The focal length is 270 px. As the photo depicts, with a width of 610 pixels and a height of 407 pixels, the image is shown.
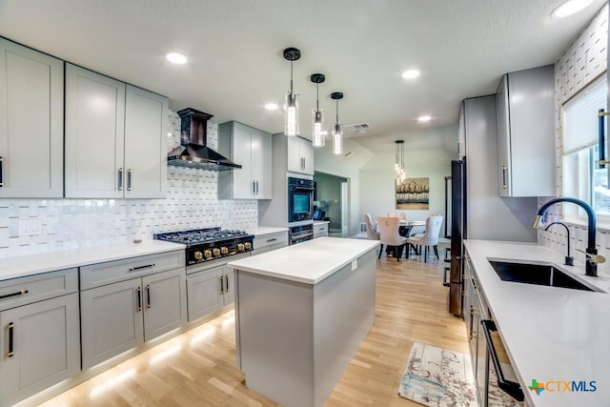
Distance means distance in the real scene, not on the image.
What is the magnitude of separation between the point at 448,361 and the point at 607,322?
147cm

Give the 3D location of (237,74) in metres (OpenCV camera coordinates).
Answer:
(-0.60, -1.16, 2.39)

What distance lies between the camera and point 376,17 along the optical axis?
5.41 feet

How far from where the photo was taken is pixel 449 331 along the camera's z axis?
2662mm

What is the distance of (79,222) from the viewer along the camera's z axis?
2.45m

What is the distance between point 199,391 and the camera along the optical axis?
188 cm

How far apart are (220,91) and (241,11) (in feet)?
4.01

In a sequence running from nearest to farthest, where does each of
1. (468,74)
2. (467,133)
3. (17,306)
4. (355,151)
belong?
(17,306) → (468,74) → (467,133) → (355,151)

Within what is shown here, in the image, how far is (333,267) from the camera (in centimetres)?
176

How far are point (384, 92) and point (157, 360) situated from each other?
3.29 m

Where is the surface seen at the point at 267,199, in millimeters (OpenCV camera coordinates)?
(-627, -63, 4426)

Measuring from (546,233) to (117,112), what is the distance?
4.11 m

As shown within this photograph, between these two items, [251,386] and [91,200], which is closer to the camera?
[251,386]

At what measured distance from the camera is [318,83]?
2.53 meters

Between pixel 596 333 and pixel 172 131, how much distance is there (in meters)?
3.76

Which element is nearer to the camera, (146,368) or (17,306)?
(17,306)

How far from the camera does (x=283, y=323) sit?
171 cm

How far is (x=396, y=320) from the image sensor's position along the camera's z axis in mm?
2912

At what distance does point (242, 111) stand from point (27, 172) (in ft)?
6.88

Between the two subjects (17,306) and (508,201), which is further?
(508,201)

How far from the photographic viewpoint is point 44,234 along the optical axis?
2.24 m

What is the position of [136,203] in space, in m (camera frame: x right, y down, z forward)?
(-1.83, 0.00, 2.90)

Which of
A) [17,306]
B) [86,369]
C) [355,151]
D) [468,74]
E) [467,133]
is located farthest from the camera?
[355,151]
